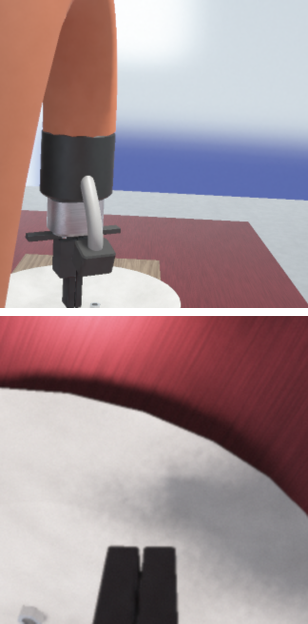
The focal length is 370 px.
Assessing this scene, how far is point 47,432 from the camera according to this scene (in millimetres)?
114

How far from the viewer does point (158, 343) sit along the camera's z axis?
11.7 cm

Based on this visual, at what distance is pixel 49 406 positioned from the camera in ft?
0.344

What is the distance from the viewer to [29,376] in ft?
0.409

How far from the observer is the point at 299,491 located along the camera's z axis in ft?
0.476

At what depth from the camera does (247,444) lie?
135mm

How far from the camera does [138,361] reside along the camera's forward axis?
4.75 inches

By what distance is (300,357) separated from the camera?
0.117 m

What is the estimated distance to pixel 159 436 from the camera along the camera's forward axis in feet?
0.356
